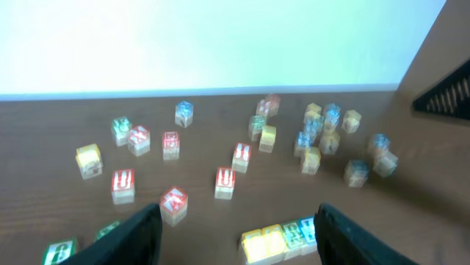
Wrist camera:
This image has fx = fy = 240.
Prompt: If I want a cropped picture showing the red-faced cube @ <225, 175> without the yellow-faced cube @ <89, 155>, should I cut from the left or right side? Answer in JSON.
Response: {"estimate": "left"}

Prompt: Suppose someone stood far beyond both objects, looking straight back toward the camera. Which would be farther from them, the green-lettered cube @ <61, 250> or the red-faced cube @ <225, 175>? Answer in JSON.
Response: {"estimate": "the green-lettered cube"}

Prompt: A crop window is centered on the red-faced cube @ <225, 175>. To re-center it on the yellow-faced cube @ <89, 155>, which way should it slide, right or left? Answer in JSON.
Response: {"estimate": "left"}

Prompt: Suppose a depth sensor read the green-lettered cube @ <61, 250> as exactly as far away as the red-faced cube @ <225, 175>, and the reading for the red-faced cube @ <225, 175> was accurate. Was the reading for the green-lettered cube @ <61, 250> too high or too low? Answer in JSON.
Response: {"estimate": "too high"}

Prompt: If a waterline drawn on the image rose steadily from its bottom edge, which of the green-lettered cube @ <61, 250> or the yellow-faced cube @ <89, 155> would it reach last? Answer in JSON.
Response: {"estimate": "the yellow-faced cube"}

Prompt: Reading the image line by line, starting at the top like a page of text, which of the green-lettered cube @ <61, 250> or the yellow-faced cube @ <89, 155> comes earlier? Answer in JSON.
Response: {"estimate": "the yellow-faced cube"}

